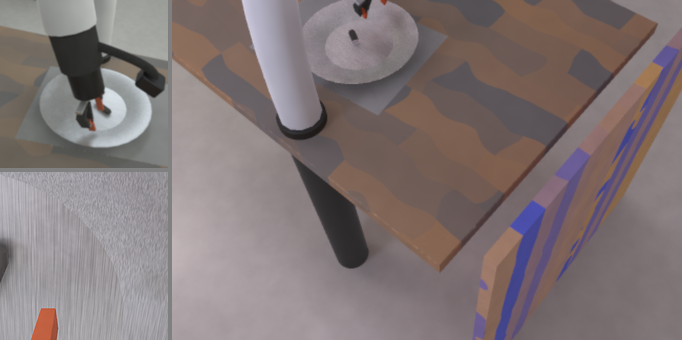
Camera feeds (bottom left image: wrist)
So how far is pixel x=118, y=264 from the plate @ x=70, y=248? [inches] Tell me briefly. Straight-line distance, pixel x=118, y=264 to the plate @ x=70, y=248: 0.9 in.
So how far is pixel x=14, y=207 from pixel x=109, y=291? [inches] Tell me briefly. Straight-line distance, pixel x=14, y=207 to pixel x=109, y=291: 2.2 in.
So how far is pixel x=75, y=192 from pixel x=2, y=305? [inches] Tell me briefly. Straight-line distance, pixel x=75, y=192 to pixel x=2, y=305: 2.6 in.
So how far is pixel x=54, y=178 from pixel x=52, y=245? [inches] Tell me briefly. Straight-line distance, pixel x=54, y=178 to pixel x=52, y=245: 1.2 in.
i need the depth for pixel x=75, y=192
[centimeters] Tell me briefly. The distance between the lens and pixel x=75, y=192 is 12.8 cm.
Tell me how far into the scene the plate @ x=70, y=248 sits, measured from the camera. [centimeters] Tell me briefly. Relative to the camera, the plate @ x=70, y=248 sits at a depth of 14.1 cm.
